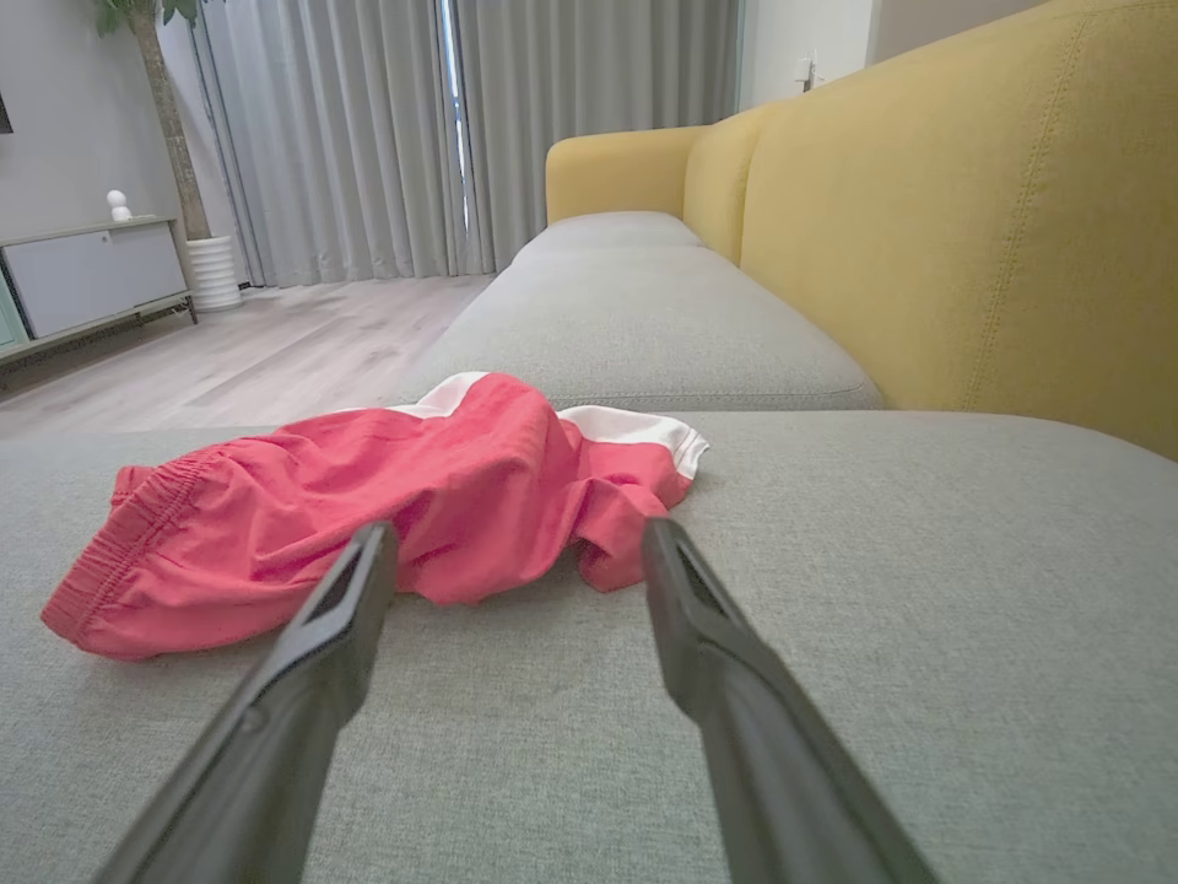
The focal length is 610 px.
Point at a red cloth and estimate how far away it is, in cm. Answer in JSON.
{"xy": [501, 480], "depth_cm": 23.9}
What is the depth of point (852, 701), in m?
0.21
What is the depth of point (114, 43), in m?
2.77
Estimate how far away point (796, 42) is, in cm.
200.1
